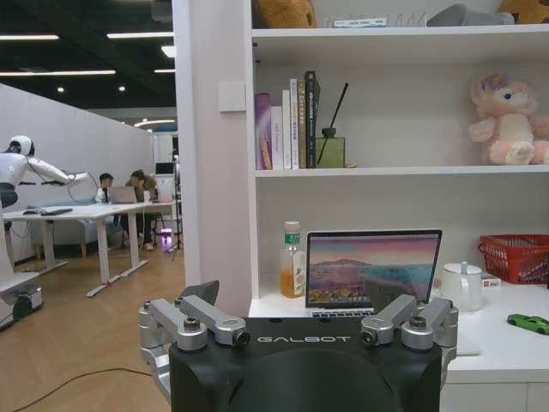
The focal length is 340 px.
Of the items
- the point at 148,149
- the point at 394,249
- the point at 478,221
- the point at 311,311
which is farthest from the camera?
the point at 148,149

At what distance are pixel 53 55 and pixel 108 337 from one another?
5.397 meters

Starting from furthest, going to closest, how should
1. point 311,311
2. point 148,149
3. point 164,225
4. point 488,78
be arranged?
point 148,149, point 164,225, point 488,78, point 311,311

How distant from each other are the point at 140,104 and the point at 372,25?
20.310 ft

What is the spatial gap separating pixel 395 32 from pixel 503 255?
702 mm

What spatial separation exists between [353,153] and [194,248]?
61.6cm

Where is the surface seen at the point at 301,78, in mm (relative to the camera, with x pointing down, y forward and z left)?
(-416, 1065, -81)

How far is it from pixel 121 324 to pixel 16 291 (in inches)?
34.07

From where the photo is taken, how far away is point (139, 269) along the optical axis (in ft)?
12.579

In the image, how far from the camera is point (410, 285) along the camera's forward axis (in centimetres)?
79.0

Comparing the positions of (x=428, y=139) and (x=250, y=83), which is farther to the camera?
(x=428, y=139)

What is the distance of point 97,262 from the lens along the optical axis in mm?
4145

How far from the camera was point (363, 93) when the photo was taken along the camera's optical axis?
3.523 feet

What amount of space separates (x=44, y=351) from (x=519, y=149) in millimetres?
2648

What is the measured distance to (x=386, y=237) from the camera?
0.741 meters

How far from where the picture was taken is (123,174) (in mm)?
6198

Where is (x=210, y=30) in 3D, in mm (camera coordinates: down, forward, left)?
(-569, 1063, 207)

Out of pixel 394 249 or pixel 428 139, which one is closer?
pixel 394 249

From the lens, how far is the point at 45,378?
1.829 m

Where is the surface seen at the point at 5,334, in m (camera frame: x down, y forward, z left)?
(0.877, 2.354, 1.903)

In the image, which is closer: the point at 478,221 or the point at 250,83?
the point at 250,83

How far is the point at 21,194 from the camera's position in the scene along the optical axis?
3.962 meters

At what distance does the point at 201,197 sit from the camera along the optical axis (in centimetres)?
112.8
